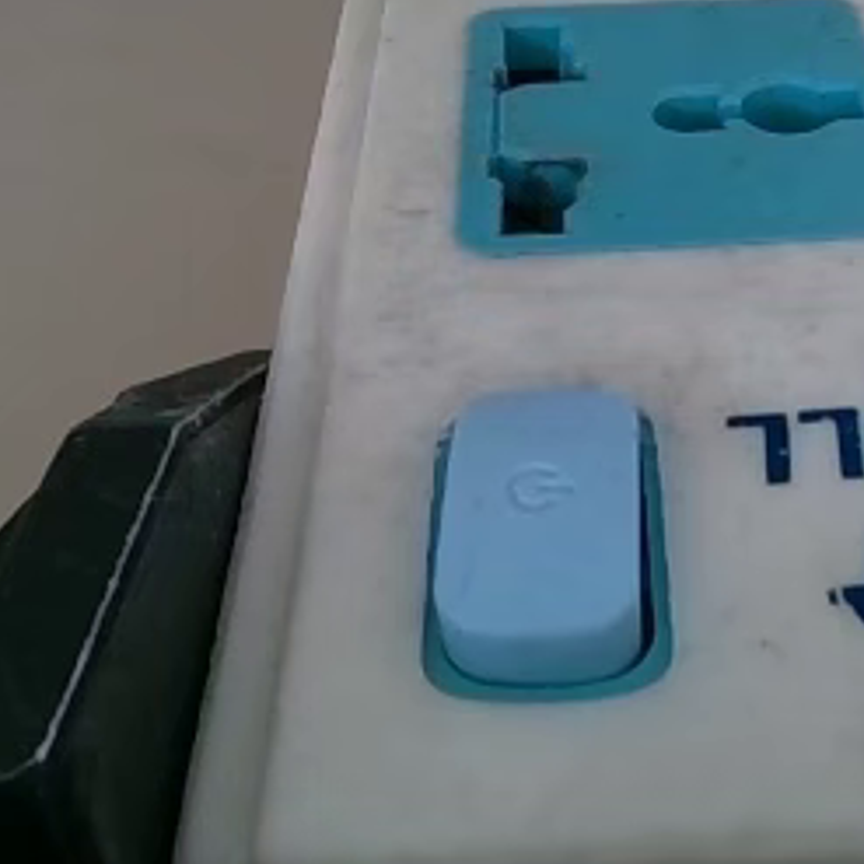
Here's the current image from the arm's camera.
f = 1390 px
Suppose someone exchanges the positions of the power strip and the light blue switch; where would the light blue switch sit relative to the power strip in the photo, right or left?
right

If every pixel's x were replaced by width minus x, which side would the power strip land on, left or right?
left

